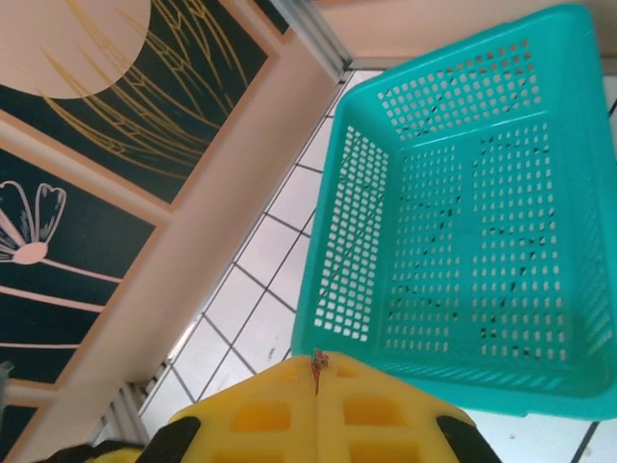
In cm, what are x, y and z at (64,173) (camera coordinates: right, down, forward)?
(-34.3, -8.8, 53.0)

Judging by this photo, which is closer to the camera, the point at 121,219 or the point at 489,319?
the point at 489,319

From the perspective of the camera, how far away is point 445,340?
0.38 m

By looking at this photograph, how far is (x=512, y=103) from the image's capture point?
424 mm

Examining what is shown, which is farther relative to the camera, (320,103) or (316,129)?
(320,103)

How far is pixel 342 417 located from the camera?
2.57 inches

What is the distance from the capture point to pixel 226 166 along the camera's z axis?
26.55 inches

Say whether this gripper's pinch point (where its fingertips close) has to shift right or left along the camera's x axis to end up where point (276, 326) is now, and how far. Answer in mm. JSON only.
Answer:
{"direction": "left", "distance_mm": 47}

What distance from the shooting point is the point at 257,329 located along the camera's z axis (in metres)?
0.55

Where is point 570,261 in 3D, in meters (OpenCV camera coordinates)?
(0.237, 0.024, 0.342)

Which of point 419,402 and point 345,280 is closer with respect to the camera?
point 419,402

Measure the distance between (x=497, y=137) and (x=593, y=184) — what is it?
185 millimetres

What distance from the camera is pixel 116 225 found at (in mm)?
595

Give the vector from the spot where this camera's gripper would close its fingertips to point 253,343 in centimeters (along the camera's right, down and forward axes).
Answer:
(-8.1, 12.0, 44.9)

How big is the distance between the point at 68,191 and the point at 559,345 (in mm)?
620

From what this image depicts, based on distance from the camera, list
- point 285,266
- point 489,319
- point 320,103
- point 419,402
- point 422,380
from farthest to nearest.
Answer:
point 320,103 → point 285,266 → point 489,319 → point 422,380 → point 419,402

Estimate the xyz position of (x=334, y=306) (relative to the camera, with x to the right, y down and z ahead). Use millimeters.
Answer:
(27, 74, 399)

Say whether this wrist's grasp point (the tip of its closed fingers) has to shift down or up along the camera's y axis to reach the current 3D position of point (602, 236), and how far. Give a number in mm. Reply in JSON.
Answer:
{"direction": "up", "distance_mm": 34}

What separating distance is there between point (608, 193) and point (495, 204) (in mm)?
153

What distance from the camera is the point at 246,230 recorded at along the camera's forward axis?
66.6cm

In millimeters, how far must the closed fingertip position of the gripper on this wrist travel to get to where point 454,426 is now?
40

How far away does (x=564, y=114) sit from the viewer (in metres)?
0.38

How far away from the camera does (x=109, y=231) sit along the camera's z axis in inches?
23.33

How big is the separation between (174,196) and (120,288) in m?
0.18

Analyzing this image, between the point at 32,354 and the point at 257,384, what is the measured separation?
674 millimetres

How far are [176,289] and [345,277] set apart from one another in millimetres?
395

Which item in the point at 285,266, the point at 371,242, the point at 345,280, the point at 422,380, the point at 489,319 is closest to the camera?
the point at 422,380
